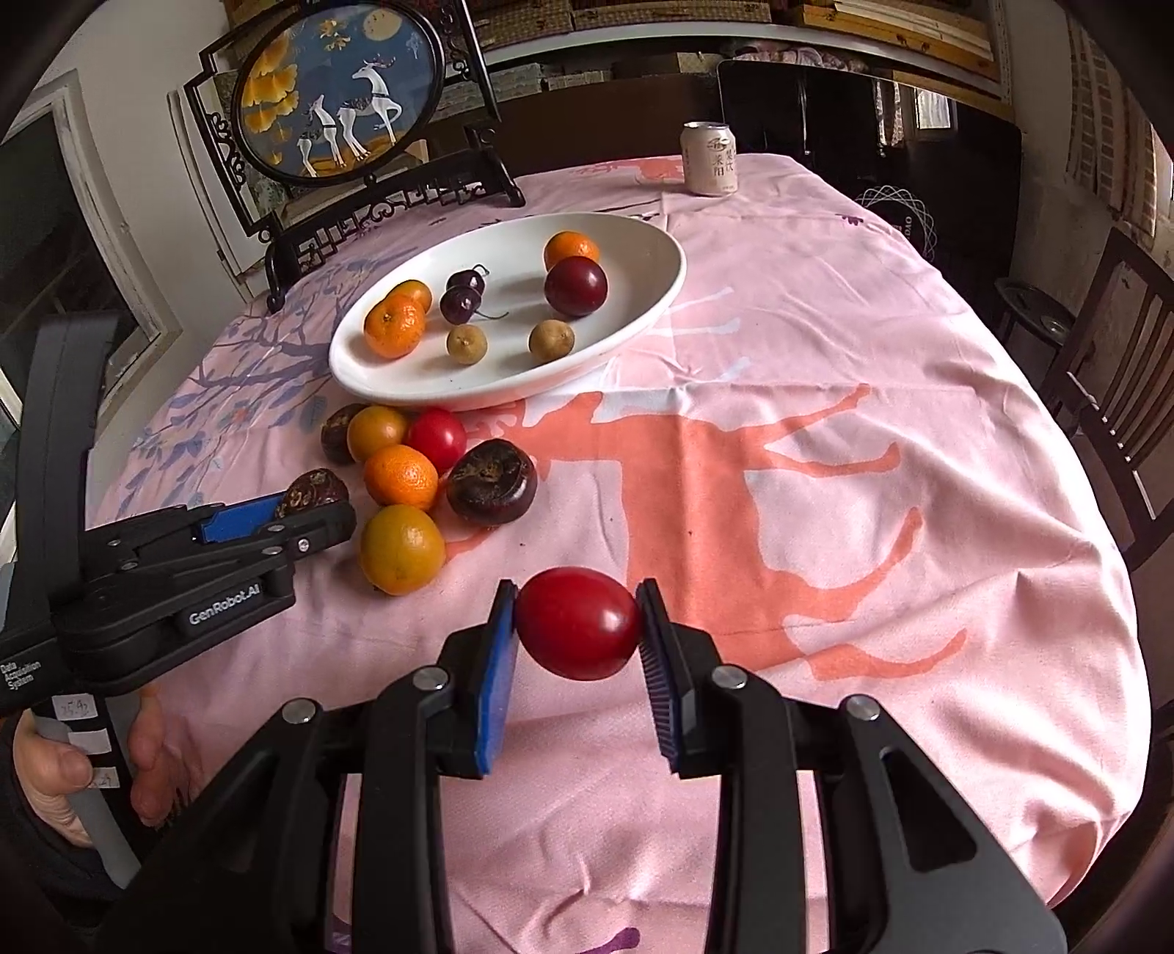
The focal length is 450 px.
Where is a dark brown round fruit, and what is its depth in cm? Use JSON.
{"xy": [495, 478], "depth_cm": 18.9}
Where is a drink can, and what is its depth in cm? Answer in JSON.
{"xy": [706, 144], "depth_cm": 38.5}
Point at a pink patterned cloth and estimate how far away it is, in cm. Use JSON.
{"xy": [841, 485], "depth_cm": 17.2}
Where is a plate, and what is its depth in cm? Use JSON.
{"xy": [642, 260], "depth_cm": 29.9}
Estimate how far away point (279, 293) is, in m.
0.502
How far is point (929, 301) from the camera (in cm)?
23.4
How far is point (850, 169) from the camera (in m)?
1.709
